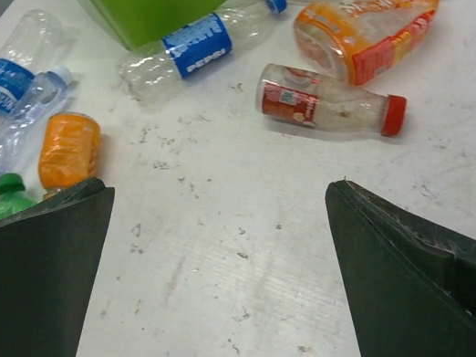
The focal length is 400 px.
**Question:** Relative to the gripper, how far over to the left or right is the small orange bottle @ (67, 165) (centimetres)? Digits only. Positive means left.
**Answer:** 17.3

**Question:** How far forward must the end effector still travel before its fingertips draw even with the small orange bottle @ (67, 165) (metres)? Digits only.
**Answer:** 0.179

